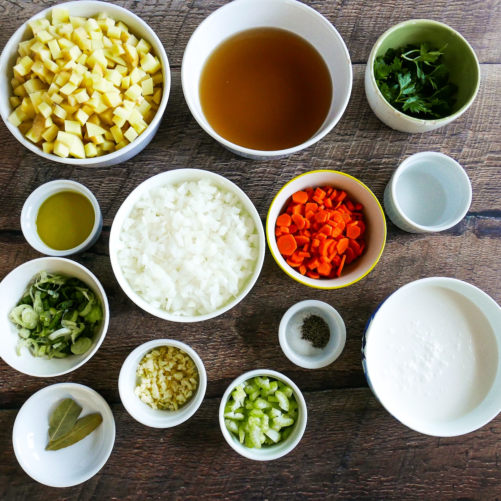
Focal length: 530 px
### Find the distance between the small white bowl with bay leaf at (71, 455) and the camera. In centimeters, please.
52.0 centimeters.

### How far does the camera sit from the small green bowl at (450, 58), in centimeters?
52.1 centimeters.

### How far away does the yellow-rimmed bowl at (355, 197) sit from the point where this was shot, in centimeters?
52.3 centimeters.

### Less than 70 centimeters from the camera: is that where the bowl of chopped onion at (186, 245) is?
Yes.

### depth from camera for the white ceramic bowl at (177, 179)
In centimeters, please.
51.5 centimeters.

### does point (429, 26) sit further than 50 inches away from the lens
No.

